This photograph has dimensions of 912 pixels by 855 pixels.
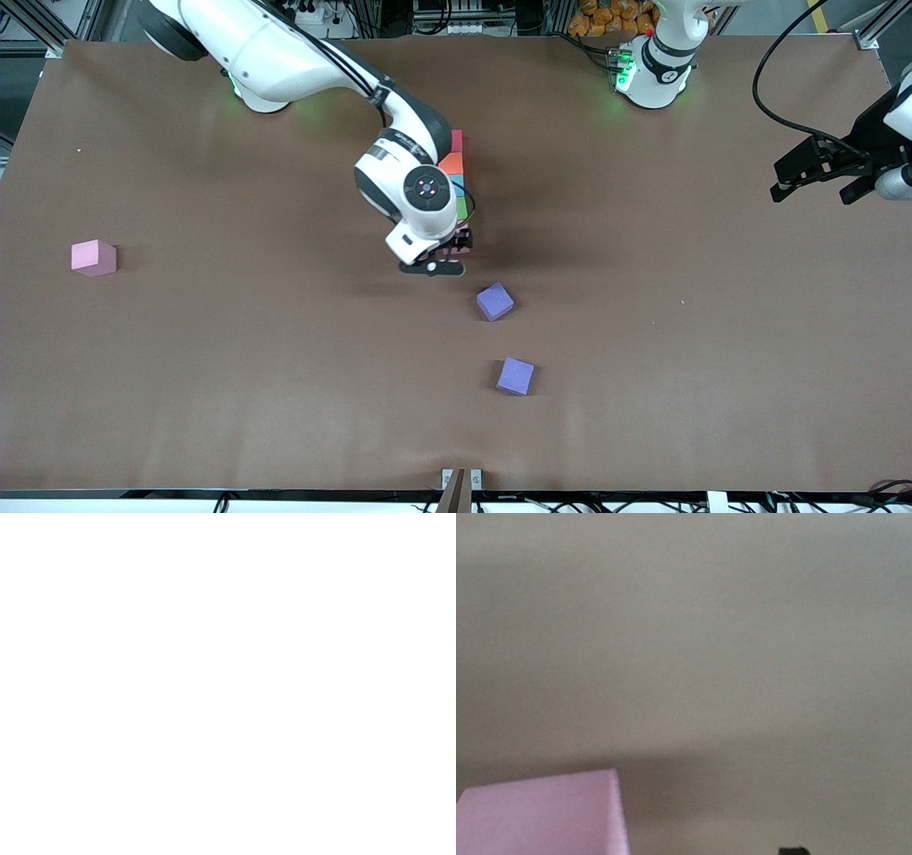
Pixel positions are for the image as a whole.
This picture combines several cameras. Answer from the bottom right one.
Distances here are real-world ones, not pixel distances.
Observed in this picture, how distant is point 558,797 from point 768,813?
0.087 meters

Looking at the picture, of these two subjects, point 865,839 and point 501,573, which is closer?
point 501,573

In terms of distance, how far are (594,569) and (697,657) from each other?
52mm

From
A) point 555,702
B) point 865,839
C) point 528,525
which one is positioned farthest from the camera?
point 865,839

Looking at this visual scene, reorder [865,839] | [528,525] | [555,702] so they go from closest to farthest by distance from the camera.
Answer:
[528,525] → [555,702] → [865,839]

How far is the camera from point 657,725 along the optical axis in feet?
0.756

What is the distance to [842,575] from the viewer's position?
0.717 ft

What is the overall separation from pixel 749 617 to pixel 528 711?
0.092 meters

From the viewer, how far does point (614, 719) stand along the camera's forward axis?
228 mm

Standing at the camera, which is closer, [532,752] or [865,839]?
[532,752]

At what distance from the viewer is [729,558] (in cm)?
21.3

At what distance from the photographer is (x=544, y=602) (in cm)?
21.2

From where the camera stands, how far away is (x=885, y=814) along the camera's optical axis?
25.0cm

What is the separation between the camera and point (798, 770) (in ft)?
0.790

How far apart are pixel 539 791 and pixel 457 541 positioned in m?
0.098

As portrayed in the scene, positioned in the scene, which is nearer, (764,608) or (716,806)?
(764,608)

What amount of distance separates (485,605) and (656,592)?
6.4 cm

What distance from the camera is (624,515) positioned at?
206 millimetres

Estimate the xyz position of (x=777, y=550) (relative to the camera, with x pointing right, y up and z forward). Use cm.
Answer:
(3.4, 4.9, 21.4)

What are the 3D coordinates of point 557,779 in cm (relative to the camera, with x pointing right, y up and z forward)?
(-5.0, -3.8, 23.0)

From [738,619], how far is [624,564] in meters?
0.048

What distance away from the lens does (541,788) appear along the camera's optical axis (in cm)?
22.3

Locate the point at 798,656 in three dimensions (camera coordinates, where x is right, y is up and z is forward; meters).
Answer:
(0.044, 0.011, 0.226)
